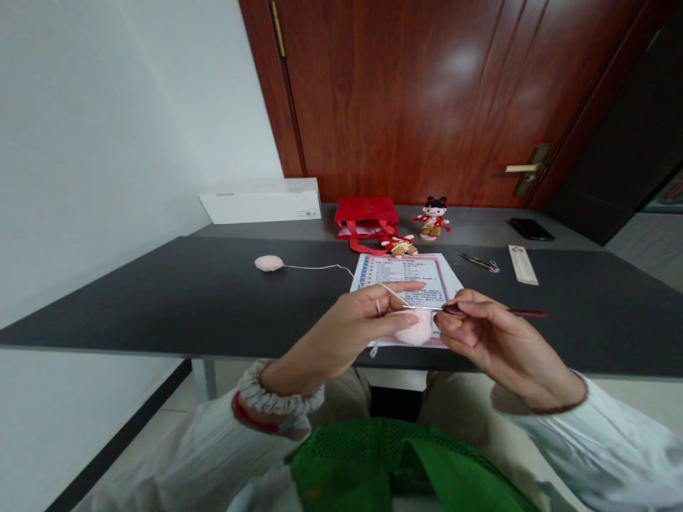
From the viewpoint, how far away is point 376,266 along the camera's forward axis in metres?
0.521

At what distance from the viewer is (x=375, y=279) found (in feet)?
1.571

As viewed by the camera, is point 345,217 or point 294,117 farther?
point 294,117

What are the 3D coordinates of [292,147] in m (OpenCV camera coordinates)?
(-0.175, -0.528, 0.854)

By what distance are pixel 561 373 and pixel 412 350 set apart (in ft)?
0.608

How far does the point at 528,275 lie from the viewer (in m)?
0.444

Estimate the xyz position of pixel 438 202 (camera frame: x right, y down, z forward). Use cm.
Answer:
(25.6, -18.9, 56.2)

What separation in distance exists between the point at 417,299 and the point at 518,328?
0.259 meters

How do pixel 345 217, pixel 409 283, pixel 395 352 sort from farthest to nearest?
pixel 345 217, pixel 395 352, pixel 409 283

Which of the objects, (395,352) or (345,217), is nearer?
(395,352)

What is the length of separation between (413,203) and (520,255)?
541mm

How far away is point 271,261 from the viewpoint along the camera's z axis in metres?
0.520

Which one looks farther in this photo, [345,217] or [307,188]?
[307,188]

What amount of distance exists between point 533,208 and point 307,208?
90.7 cm

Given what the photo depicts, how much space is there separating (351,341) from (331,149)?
899 millimetres

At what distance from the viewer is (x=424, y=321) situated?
0.640 feet

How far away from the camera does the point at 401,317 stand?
0.184 meters

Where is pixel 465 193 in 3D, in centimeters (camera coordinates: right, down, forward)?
(51.0, -34.3, 85.6)

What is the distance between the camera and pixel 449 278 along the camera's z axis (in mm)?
466

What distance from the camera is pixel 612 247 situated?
0.549 meters

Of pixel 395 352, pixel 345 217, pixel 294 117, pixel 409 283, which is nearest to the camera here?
pixel 409 283

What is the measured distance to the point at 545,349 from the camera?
0.154 meters

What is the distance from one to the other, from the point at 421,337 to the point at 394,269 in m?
0.321
